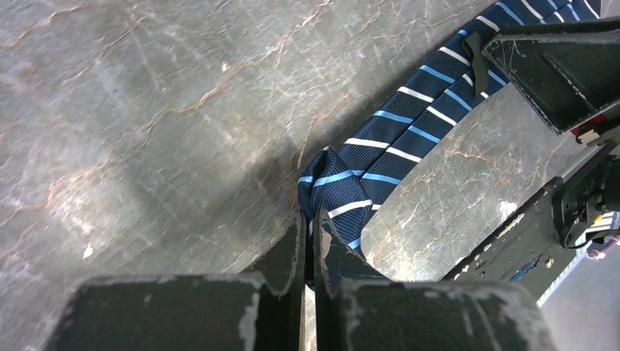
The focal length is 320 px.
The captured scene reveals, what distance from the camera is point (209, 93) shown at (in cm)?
15.5

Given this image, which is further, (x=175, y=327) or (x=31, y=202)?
(x=31, y=202)

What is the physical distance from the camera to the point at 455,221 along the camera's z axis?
262 millimetres

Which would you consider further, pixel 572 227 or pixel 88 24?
pixel 572 227

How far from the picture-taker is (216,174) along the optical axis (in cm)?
16.2

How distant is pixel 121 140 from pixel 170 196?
0.109ft

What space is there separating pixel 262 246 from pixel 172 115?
3.30 inches

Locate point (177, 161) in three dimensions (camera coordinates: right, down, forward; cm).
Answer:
(-6.6, -0.7, 15.2)

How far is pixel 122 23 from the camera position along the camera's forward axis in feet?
0.439

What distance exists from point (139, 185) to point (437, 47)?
0.691 ft

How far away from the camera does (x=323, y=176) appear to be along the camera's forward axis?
15.2cm

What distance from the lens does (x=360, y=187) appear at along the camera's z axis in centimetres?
16.5

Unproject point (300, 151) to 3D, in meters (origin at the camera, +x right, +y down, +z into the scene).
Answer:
(-0.009, -0.014, 0.183)

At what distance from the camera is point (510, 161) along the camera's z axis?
291mm

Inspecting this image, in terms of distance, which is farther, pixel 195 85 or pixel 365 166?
pixel 365 166

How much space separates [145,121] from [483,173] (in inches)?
10.20

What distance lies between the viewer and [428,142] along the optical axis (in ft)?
0.735
